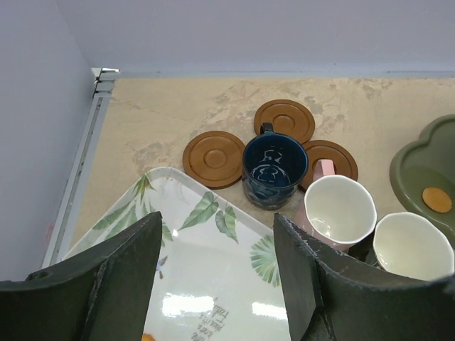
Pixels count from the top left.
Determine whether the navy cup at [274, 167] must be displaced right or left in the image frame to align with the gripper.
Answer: left
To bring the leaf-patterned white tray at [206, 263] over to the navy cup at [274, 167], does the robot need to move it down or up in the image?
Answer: up
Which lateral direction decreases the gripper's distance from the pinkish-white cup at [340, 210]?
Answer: right
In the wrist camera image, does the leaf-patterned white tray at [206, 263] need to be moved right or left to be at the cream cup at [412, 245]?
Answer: right
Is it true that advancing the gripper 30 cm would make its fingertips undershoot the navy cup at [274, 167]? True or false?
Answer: false
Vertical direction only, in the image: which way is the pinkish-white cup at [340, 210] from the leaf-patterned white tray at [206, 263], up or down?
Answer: up
